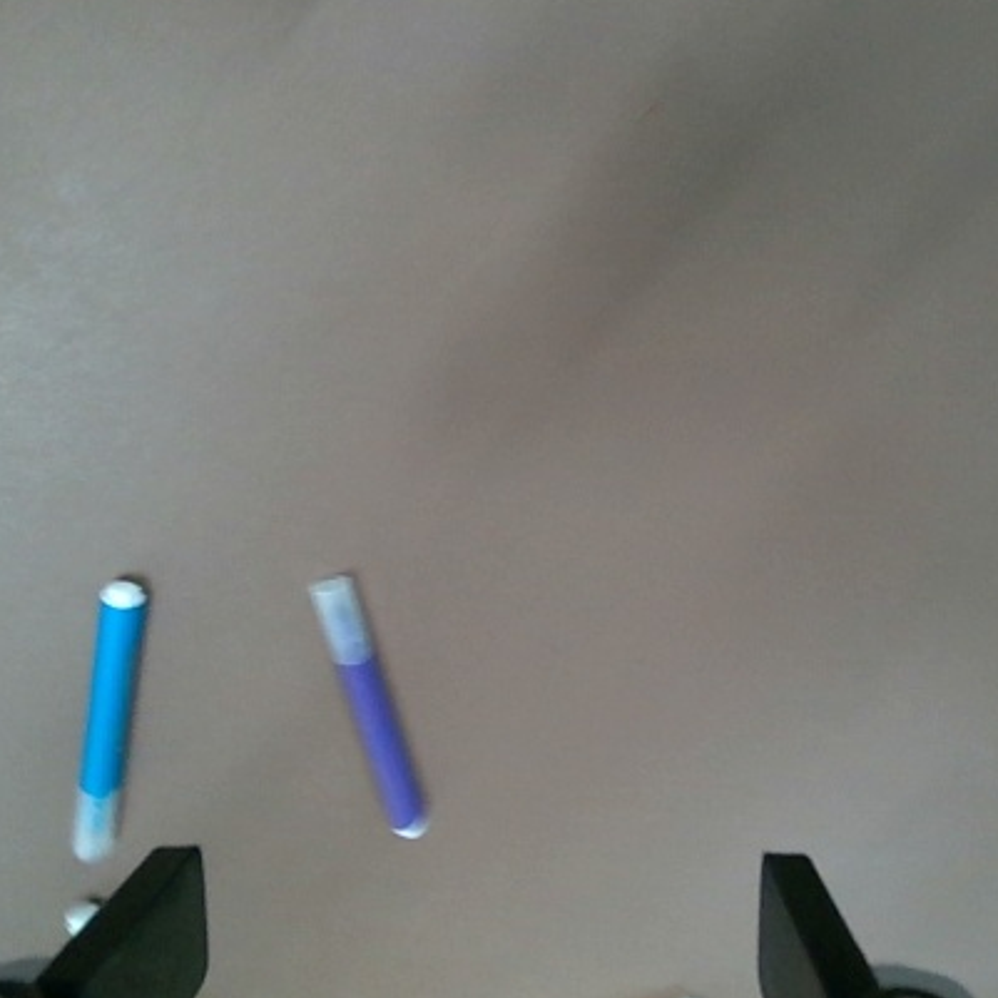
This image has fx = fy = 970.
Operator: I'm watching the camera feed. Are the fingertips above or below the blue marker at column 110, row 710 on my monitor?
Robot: below
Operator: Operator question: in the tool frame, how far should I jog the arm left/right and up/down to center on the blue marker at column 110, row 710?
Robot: 172 millimeters left and 45 millimeters down
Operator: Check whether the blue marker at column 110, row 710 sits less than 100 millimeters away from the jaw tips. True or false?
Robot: false
